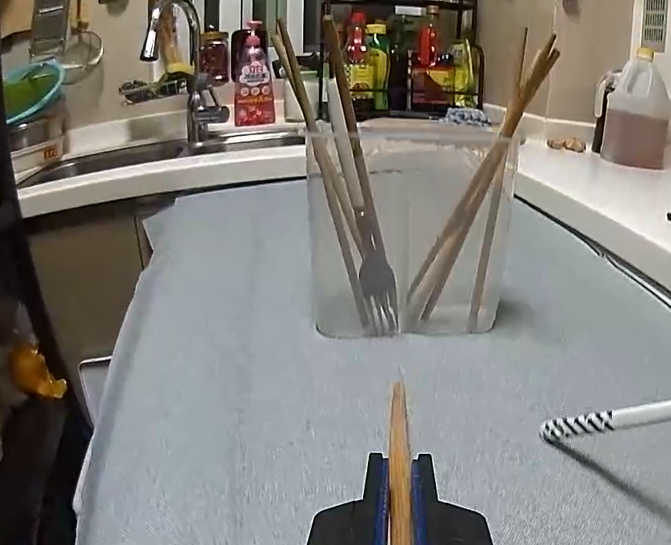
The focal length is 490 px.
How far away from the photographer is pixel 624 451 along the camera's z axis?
0.24 metres

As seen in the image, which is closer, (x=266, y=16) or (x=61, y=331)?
(x=61, y=331)

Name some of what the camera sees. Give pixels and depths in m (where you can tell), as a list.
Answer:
- wooden chopstick [397,455]
- sink tap [194,65]: 1.111 m
- metal fork [378,283]: 0.361 m
- clear plastic holder [411,231]
- grey mat [240,425]: 0.284 m

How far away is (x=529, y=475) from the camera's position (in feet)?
0.77

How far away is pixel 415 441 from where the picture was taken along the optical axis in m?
0.27

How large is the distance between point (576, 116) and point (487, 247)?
0.80 meters

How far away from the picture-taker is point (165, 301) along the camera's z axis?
17.56 inches

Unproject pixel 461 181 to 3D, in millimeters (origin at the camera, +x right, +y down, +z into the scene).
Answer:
(86, -65, 330)

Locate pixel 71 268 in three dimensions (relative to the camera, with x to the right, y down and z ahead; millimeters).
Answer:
(-480, -22, 804)

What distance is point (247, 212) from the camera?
68.2 cm

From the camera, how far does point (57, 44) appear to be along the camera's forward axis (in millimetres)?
1110

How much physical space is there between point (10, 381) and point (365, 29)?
3.692ft

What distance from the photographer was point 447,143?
12.42 inches

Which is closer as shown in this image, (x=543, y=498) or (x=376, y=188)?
(x=543, y=498)

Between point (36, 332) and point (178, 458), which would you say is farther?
point (36, 332)

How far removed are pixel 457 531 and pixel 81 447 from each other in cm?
97.1

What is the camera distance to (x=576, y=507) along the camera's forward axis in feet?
0.69

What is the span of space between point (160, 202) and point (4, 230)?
28.2 cm
